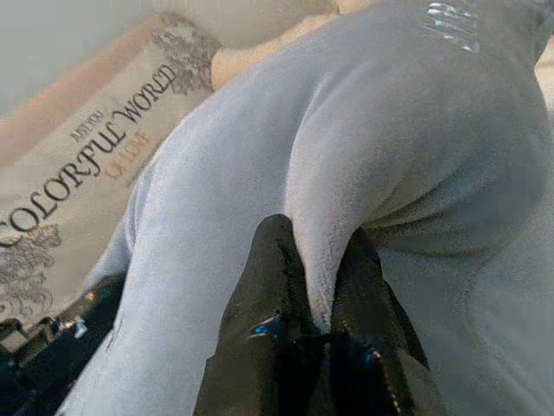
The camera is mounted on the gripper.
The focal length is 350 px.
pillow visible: yes
